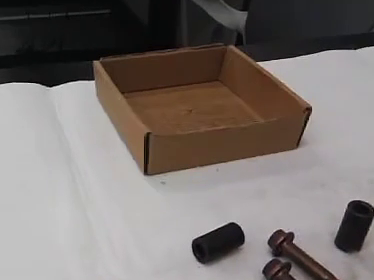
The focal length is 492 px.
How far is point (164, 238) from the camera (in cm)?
33.9
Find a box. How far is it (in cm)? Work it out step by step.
Position in the image: (228, 140)
Edge pixels: (109, 118), (298, 95)
Span in pixels = √((298 − 109)² + (118 − 95)²) = 190 px
Physical span ≈ 16.8 cm
Depth = focal length × physical span ÷ span in pixels = 492 × 16.8 ÷ 190 = 43.5 cm
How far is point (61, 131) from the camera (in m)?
0.45
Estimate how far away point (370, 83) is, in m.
0.55
